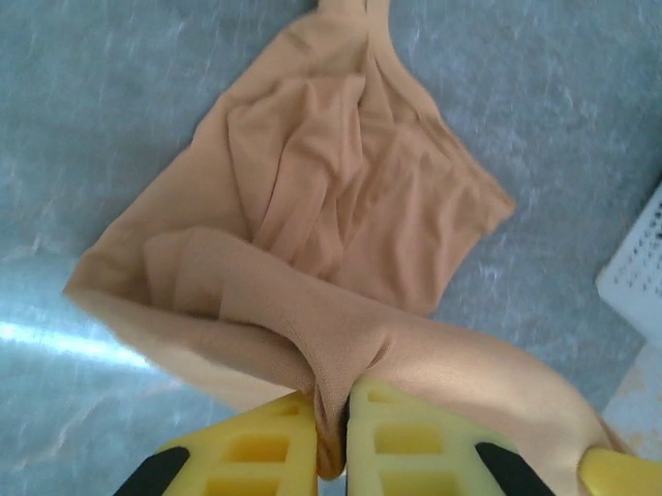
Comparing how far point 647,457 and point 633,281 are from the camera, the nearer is point 633,281.
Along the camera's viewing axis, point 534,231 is 13.8 inches out.
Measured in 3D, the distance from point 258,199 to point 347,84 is 3.2 inches.
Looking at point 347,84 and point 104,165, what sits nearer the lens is point 104,165.
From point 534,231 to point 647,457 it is 17.2 inches.
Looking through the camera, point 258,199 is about 8.2 inches away.
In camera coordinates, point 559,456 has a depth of 6.8 inches.
